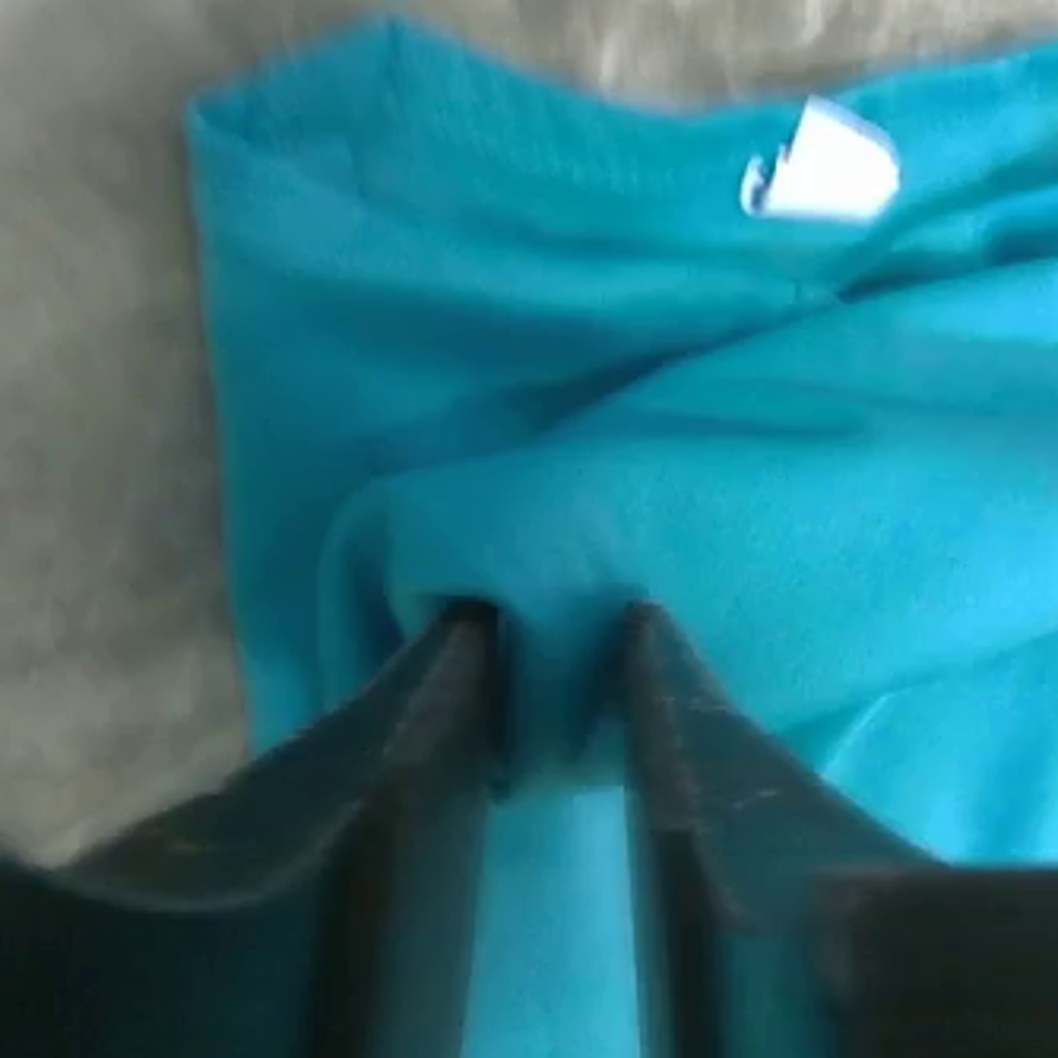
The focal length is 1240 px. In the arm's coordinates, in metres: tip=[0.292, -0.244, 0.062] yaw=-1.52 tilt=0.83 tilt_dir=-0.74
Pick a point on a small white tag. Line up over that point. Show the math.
Small white tag: at (834, 169)
Going straight down, the gripper lands at: (557, 624)
Offset right in the image ≈ 0.078 m
Offset up in the image ≈ 0.047 m
Image right, in the arm's axes = (cos(yaw), sin(yaw)) = (cos(-1.52), sin(-1.52)) = (0.051, -0.999)
Image up, in the arm's axes = (-sin(yaw), cos(yaw)) = (0.999, 0.051)
Move = offset right × image right + offset up × image up = 0.078 × (0.051, -0.999) + 0.047 × (0.999, 0.051) = (0.051, -0.076) m
Goal = tip + move = (0.292, -0.244) + (0.051, -0.076) = (0.343, -0.320) m
Length of the move = √(0.051² + (-0.076)²) = 0.092 m
Already lined up (within 0.02 m)? 0.092 ≥ 0.02, so no
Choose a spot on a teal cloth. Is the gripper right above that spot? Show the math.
Teal cloth: at (932, 467)
Going straight down, the gripper lands at: (557, 624)
Offset right in the image ≈ 0.071 m
Offset up in the image ≈ 0.005 m
Image right, in the arm's axes = (cos(yaw), sin(yaw)) = (cos(-1.52), sin(-1.52)) = (0.051, -0.999)
Image up, in the arm's axes = (-sin(yaw), cos(yaw)) = (0.999, 0.051)
Move = offset right × image right + offset up × image up = 0.071 × (0.051, -0.999) + 0.005 × (0.999, 0.051) = (0.009, -0.071) m
Goal = tip + move = (0.292, -0.244) + (0.009, -0.071) = (0.301, -0.315) m
Length of the move = √(0.009² + (-0.071)²) = 0.072 m
Lined up (within 0.02 m)? 0.072 ≥ 0.02, so no
